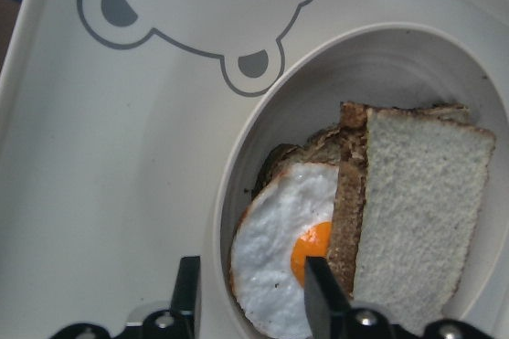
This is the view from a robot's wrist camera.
The gripper-frame move from the fingertips to the bread seen at (x=412, y=173) is 8.2 cm right, 3.1 cm up and 5.2 cm forward.
Along where the gripper points, the separation between its tips and the fried egg is 4.7 cm.
Aligning the TCP with the fried egg requires a shift to the right.
Looking through the wrist camera, the vertical separation between the gripper's forward line and the fried egg is 0.6 cm up.
